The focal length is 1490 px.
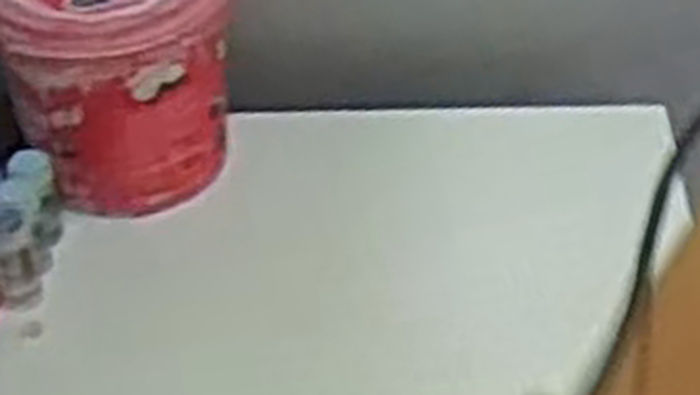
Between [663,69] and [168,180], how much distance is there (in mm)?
311

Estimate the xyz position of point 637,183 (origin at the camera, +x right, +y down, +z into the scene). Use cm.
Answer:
(17.3, -0.9, 89.1)

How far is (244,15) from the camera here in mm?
895

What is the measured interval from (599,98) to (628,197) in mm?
66

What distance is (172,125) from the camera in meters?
0.797

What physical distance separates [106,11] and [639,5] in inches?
12.82

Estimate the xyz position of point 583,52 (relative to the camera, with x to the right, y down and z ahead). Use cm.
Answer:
(14.2, -8.8, 90.2)

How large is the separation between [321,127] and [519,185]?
12.4cm

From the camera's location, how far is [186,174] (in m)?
0.818

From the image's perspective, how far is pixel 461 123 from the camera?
891 millimetres

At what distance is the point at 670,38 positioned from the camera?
0.899 meters

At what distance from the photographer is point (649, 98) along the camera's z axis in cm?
90.5

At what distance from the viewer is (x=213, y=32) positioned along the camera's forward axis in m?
0.766

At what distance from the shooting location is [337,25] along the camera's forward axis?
905 millimetres

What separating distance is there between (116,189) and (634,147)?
30.8 centimetres

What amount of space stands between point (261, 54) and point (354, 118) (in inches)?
2.83

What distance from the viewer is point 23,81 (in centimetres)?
76.9

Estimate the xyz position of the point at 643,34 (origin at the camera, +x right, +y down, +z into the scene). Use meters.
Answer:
(0.178, -0.099, 0.897)
